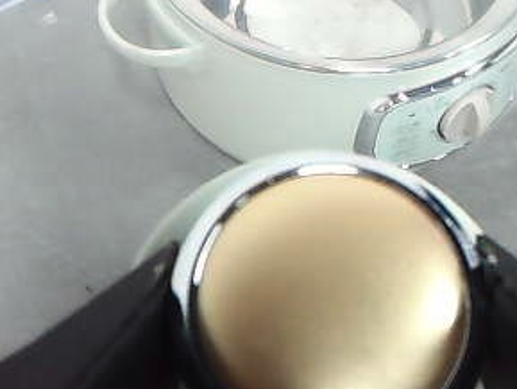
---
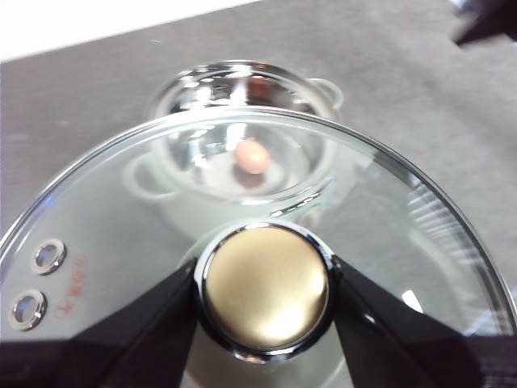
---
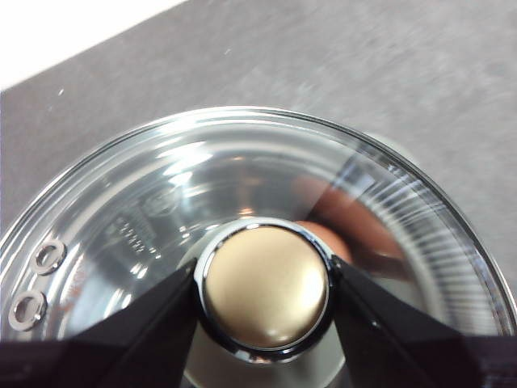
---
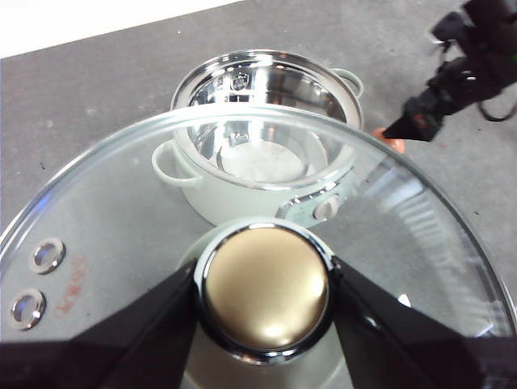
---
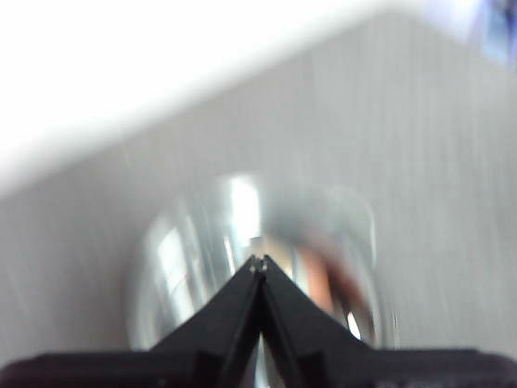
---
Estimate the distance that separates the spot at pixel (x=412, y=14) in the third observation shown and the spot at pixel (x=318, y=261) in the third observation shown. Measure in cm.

Approximately 54.0 centimetres.

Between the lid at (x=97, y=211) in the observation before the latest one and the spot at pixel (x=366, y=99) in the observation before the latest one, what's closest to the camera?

The lid at (x=97, y=211) in the observation before the latest one.

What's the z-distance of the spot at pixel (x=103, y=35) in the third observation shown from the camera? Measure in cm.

Approximately 50.7 centimetres.

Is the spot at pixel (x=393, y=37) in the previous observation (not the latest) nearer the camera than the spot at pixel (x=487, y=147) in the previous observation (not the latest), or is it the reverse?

The spot at pixel (x=487, y=147) in the previous observation (not the latest).

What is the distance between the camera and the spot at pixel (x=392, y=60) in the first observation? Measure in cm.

Approximately 40.3 centimetres.

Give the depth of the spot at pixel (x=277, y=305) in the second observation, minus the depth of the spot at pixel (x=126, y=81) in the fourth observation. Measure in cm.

-55.6 centimetres.

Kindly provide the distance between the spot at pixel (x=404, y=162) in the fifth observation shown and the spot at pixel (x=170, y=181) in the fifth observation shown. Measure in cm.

Approximately 36.3 centimetres.

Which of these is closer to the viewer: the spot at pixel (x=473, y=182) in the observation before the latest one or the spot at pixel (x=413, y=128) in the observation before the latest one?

The spot at pixel (x=413, y=128) in the observation before the latest one.

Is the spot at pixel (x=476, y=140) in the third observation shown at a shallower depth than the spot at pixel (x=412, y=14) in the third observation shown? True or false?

True.

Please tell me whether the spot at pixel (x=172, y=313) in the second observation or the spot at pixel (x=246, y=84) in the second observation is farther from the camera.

The spot at pixel (x=246, y=84) in the second observation.

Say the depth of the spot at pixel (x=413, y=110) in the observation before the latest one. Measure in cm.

Approximately 47.2 centimetres.

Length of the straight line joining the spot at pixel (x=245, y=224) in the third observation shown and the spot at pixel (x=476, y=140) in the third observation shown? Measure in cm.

Approximately 38.6 centimetres.

